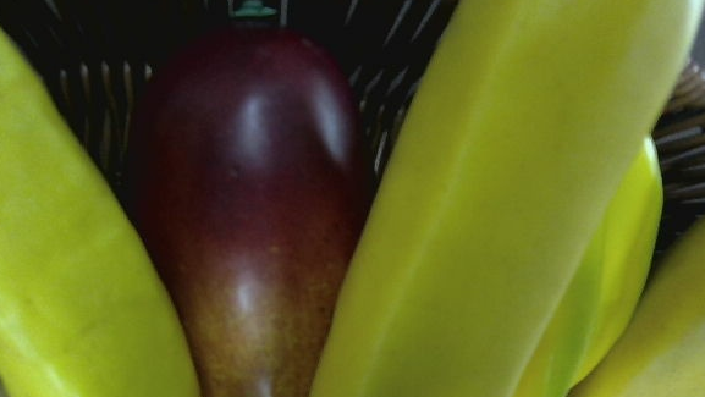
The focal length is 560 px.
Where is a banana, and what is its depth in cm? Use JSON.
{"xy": [536, 101], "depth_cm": 8.6}
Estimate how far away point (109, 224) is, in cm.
10.9
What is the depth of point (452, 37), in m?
0.097
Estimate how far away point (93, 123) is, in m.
0.162
